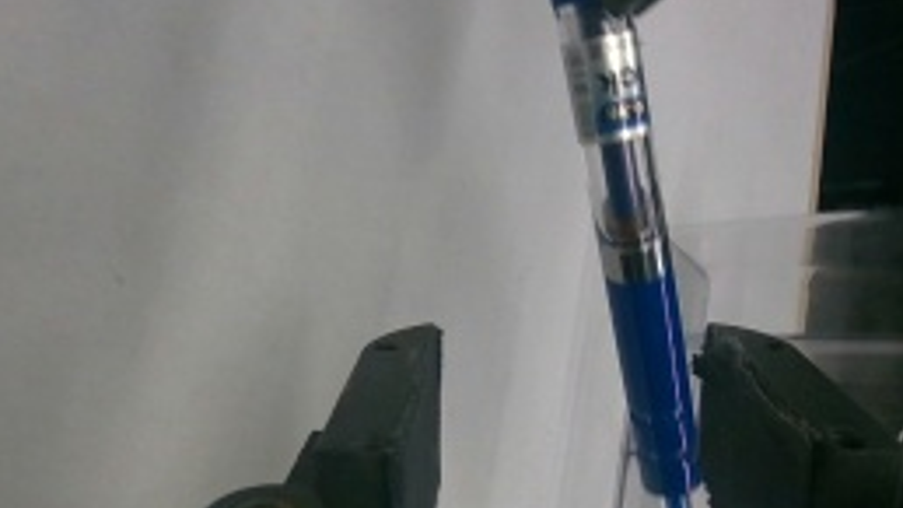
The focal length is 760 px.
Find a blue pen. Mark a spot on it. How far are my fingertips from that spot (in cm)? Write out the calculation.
Where the fingertips would meet: pixel (562, 386), depth ≈ 11.2 cm
Blue pen: pixel (600, 40), depth ≈ 11.1 cm
Forward = object depth - fingertip depth = 11.1 - 11.2 = -0.1 cm
Right of the fingertips ≈ 0.5 cm
Down from the fingertips ≈ -5.1 cm
Straight-line distance = √(forward² + right² + down²) = √((-0.1)² + 0.5² + (-5.1)²) = 5.1 cm
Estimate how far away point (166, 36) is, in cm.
12.6
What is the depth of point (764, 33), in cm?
38.2
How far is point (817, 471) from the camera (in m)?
0.073
